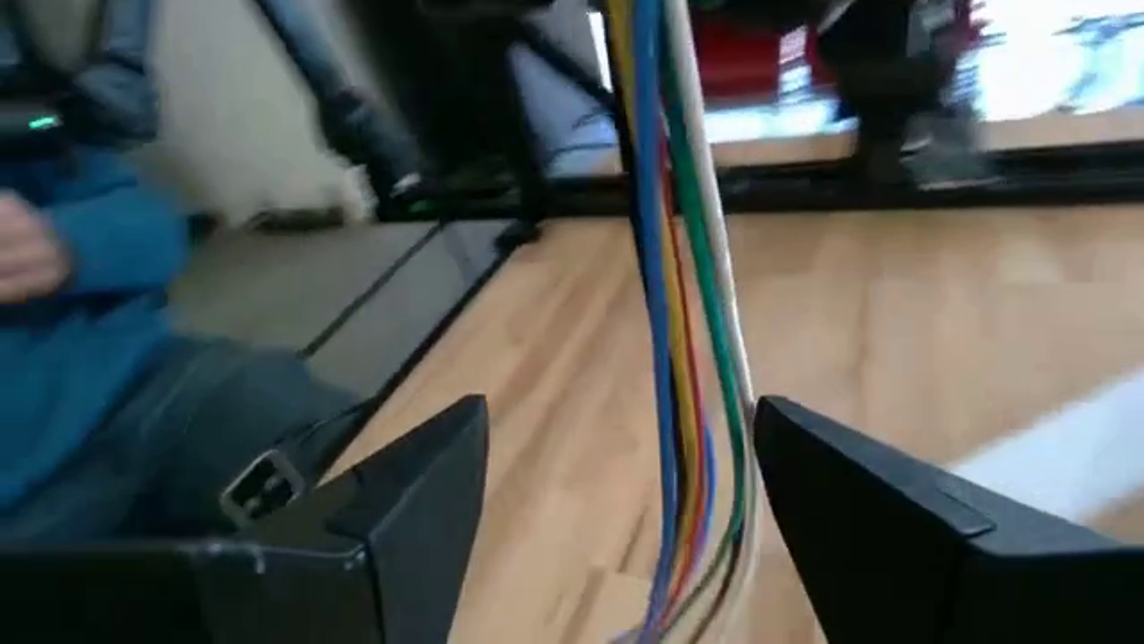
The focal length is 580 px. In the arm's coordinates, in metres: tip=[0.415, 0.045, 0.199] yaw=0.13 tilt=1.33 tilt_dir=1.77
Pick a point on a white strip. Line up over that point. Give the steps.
White strip: pixel (1062, 466)
Where the gripper would land: below the picture
Error right in the picture ≈ 0.191 m
Error up in the picture ≈ 0.116 m
Picture right, in the arm's axes = (cos(yaw), sin(yaw)) = (cos(0.13), sin(0.13)) = (0.992, 0.130)
Picture up, in the arm's axes = (-sin(yaw), cos(yaw)) = (-0.130, 0.992)
Move = error right × picture right + error up × picture up = 0.191 × (0.992, 0.130) + 0.116 × (-0.130, 0.992) = (0.174, 0.140) m
Target = tip + move = (0.415, 0.045) + (0.174, 0.140) = (0.589, 0.185) m
Distance to move = √(0.174² + 0.140²) = 0.223 m
Lined up before the move (within 0.02 m)? 0.223 ≥ 0.02, so no
